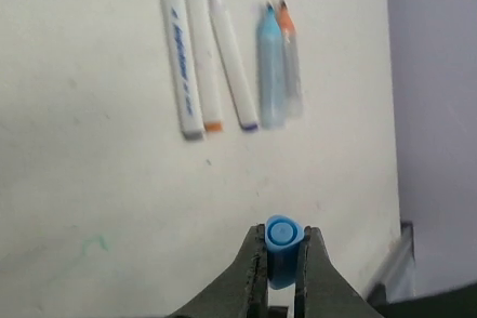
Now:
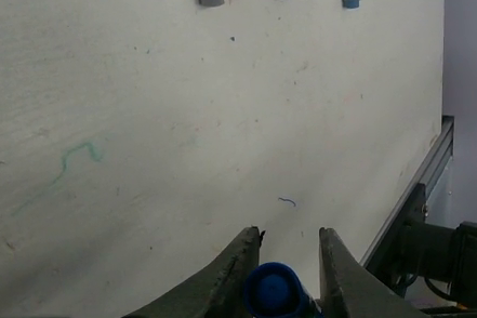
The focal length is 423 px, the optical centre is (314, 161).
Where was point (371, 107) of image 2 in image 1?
[327, 214]
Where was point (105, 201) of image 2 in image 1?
[106, 280]
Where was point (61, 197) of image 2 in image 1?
[77, 274]
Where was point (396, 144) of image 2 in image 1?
[353, 246]
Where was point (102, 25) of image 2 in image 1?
[119, 157]
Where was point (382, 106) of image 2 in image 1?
[337, 213]
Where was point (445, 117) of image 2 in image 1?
[403, 223]
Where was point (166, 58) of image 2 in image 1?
[159, 178]
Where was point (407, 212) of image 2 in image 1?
hidden
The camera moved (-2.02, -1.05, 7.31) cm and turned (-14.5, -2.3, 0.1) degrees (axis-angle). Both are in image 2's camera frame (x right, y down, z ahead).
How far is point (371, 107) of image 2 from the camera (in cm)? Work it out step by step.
Match in image 1: (327, 214)
Lens distortion: small
Without the rotation = (327, 214) rotated by (14.5, 2.3, -0.1) degrees = (344, 106)
Shift in x = 344 - 371 = -27 px
Pixels from centre = 344 - 314 = 30 px
Depth = (focal length * move right - pixels from centre * move ahead) / shift = (423 * (-2.02) - 30 * 7.31) / (-27) = (-854.46 - 219.3) / (-27) = -1073.76 / (-27) = 39.8 cm
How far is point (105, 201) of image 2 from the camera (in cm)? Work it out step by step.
Match in image 1: (106, 280)
Lens distortion: small
Without the rotation = (106, 280) rotated by (14.5, 2.3, -0.1) degrees = (134, 169)
Shift in y = 169 - 201 = -32 px
Pixels from centre = 169 - 161 = 8 px
Depth = (focal length * move down - pixels from centre * move ahead) / shift = (423 * (-1.05) - 8 * 7.31) / (-32) = (-444.15 - 58.48) / (-32) = -502.63 / (-32) = 15.7 cm
